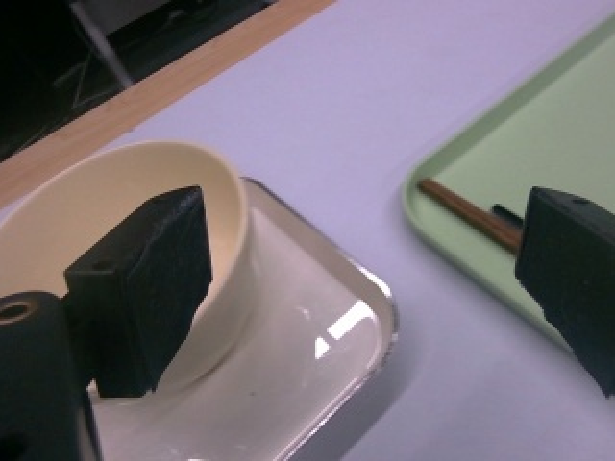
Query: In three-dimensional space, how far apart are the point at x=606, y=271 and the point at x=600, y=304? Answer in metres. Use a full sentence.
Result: Measured in 3D, the distance from the point at x=606, y=271 to the point at x=600, y=304 is 0.007 meters.
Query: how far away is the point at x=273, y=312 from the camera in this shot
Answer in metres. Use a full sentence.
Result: The camera sees the point at x=273, y=312 at a depth of 0.213 meters.
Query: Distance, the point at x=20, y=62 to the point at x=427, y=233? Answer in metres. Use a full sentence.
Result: The distance separating the point at x=20, y=62 and the point at x=427, y=233 is roughly 1.701 meters.
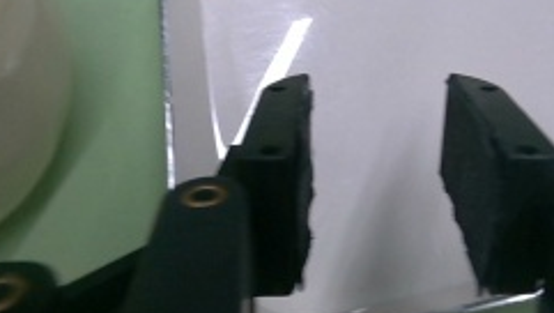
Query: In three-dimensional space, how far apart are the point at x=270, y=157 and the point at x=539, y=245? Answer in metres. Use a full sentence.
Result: Measured in 3D, the distance from the point at x=270, y=157 to the point at x=539, y=245 is 0.046 meters.
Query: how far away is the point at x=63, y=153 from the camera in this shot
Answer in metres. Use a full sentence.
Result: The camera sees the point at x=63, y=153 at a depth of 0.166 meters.
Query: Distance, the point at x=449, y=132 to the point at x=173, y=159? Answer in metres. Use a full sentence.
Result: The distance separating the point at x=449, y=132 and the point at x=173, y=159 is roughly 0.081 meters.
